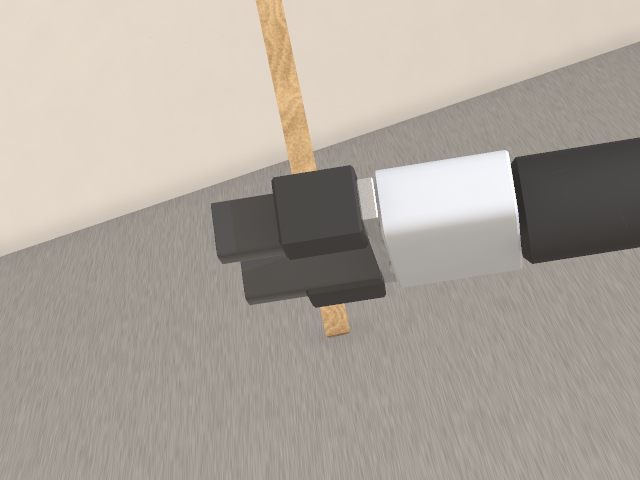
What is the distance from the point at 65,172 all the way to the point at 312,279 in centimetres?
305.0

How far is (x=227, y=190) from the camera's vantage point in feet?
12.97

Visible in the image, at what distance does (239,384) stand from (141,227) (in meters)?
0.98

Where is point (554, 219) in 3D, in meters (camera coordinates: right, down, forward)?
(0.086, -0.007, 0.794)

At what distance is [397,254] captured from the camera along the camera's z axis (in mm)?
801

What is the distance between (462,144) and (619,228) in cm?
314.3

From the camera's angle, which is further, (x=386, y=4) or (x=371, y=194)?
(x=386, y=4)

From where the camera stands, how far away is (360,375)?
2817 mm

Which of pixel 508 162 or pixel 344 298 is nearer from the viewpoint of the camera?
pixel 508 162

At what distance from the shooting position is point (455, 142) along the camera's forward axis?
12.981 ft

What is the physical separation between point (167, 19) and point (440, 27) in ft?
1.95

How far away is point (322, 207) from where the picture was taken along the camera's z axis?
0.77 metres

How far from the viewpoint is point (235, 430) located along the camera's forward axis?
2711 millimetres

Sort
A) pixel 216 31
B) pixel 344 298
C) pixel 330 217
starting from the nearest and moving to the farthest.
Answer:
pixel 330 217 < pixel 344 298 < pixel 216 31

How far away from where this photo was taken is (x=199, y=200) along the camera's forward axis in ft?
12.87

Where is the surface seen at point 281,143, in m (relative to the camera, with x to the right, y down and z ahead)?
(-0.072, -0.181, 4.081)

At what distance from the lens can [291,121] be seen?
291.2cm

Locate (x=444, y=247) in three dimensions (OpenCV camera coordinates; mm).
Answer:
(46, 3, 800)

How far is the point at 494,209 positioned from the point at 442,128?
3.33m

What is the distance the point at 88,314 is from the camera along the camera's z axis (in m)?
3.35

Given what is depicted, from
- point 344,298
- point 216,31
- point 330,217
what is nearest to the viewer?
point 330,217

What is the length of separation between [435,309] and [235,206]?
2.25m

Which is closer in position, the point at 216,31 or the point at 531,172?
the point at 531,172
